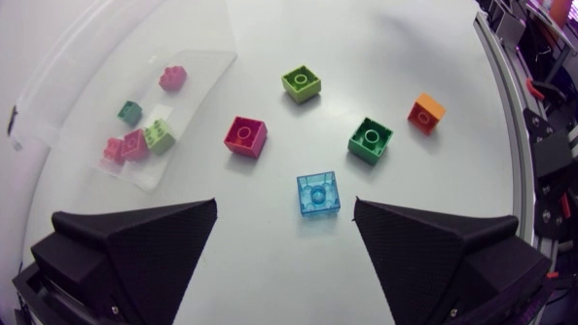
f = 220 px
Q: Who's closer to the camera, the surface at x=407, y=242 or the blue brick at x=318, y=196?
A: The surface at x=407, y=242
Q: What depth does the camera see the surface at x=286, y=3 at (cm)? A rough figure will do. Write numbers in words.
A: Thirty-four centimetres
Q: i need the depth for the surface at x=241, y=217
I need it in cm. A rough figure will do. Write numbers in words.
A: Twenty centimetres
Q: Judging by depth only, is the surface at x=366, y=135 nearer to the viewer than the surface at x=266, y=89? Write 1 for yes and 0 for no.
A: 1
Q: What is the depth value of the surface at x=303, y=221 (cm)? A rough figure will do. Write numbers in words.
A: Nineteen centimetres
